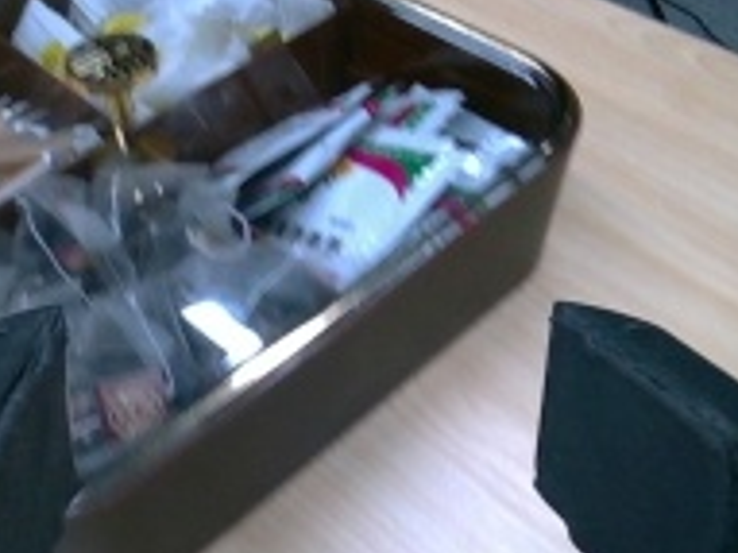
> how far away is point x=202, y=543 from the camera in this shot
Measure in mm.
252 mm
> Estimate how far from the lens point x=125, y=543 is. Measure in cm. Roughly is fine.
22 cm
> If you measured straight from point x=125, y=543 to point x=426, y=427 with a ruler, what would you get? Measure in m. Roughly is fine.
0.11 m
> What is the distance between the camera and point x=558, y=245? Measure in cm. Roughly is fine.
35 cm
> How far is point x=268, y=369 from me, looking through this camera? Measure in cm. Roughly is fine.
23 cm
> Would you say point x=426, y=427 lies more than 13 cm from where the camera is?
yes
